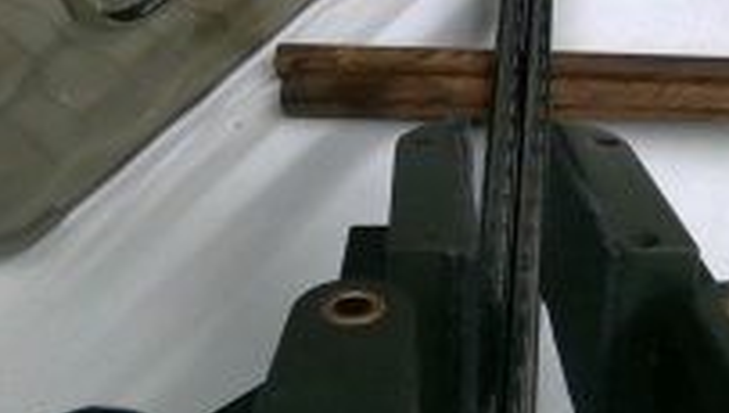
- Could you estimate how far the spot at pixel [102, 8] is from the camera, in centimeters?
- About 11.4 centimeters
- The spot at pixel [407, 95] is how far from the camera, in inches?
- About 5.6 inches
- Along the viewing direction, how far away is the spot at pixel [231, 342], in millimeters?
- About 131 millimeters
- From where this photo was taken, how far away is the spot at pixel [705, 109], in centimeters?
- About 13.6 centimeters
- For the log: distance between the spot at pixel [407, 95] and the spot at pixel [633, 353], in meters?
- About 0.080 meters
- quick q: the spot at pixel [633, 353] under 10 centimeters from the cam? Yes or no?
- Yes
